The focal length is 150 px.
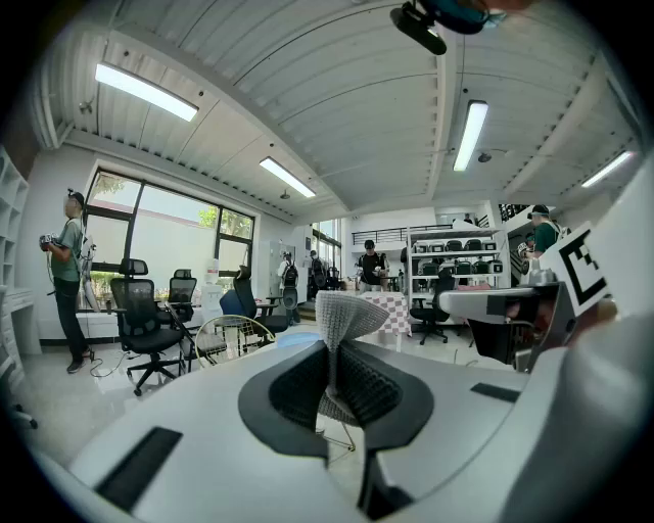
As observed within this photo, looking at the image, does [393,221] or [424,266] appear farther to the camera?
[393,221]

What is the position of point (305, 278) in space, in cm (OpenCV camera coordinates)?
(-66.8, 41.0, 429.7)

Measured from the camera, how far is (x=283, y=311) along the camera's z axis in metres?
3.566

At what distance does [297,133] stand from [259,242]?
259.4cm

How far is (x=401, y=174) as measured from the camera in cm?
245.3

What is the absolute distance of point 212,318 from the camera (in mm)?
2199

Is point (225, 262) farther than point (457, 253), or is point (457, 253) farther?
point (225, 262)

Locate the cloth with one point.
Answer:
(347, 316)

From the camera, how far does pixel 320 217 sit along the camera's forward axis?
13.515 ft

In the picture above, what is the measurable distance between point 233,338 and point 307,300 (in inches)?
102.46

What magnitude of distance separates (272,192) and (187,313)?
286.4 centimetres

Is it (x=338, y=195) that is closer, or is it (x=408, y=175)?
(x=408, y=175)

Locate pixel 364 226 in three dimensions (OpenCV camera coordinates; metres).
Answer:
(1.592, -1.690, 6.724)

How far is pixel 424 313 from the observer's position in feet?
6.987

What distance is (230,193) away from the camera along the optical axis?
2.778 m

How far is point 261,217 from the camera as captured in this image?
3.645 meters

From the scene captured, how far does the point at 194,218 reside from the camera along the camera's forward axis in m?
2.433

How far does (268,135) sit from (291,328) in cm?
316.2
